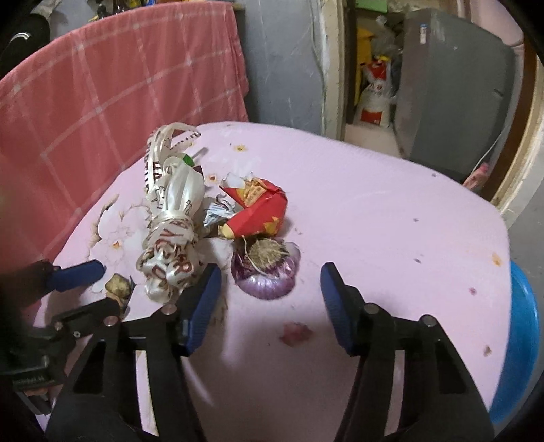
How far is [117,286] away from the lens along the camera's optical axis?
11.5cm

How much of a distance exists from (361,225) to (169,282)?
126 millimetres

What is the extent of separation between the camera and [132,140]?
10.59 inches

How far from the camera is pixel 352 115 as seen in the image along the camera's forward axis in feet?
4.056

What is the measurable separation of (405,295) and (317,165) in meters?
0.138

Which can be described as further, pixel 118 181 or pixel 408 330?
pixel 118 181

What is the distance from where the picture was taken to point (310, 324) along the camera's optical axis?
0.099 m

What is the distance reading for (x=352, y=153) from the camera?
7.73 inches

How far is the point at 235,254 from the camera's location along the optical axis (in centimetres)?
12.7

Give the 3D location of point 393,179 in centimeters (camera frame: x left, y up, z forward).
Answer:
(-11.3, 3.3, 16.2)

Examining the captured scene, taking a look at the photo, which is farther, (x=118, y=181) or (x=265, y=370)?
(x=118, y=181)

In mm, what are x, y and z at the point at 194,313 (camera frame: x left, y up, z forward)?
(29, -39, 74)

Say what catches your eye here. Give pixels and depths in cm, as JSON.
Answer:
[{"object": "pink tabletop", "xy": [391, 218], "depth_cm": 13.4}]

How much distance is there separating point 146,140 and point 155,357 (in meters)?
0.345

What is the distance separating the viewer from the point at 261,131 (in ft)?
0.788

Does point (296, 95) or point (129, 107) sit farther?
point (296, 95)

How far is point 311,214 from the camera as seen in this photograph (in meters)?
0.153

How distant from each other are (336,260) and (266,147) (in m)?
0.146
